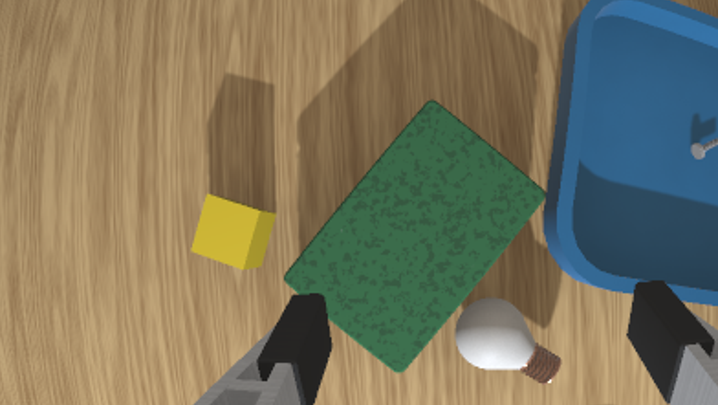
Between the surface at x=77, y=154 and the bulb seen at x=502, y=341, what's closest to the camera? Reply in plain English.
Closer: the bulb seen at x=502, y=341
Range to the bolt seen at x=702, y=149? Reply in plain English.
Estimated at 222 mm.
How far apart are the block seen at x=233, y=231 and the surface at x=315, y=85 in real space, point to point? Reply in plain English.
About 91 mm.
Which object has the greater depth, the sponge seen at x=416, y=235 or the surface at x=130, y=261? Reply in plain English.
The farther one is the surface at x=130, y=261.
